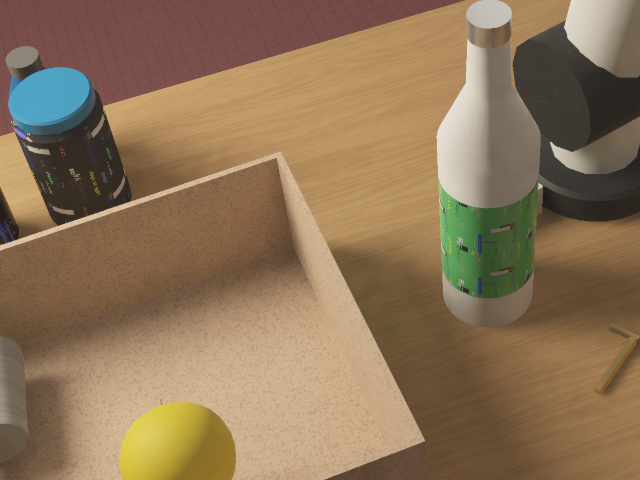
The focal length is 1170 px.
> Measure point x=75, y=44 to the hex key at x=618, y=358, straight line. Answer in centimeters.
approximately 158.8 cm
> Okay, the bottle at x=488, y=181 versus the jar at x=68, y=144: which one's closer to the camera?
the bottle
> How far from the camera would you say point x=75, y=44 is in centimeters?
approximately 227.3 cm
> Estimate the distance from the camera to point x=206, y=272. Answer in centimeters.
approximately 103.5 cm
> Which is closer to where the photo was taken from, point x=563, y=164 or point x=609, y=458?
point x=609, y=458
> between point x=9, y=148 and point x=219, y=409 which is further from camera
point x=9, y=148
> At what distance from the camera does the hex key at x=618, y=358 appear in centimeters?
approximately 93.7 cm
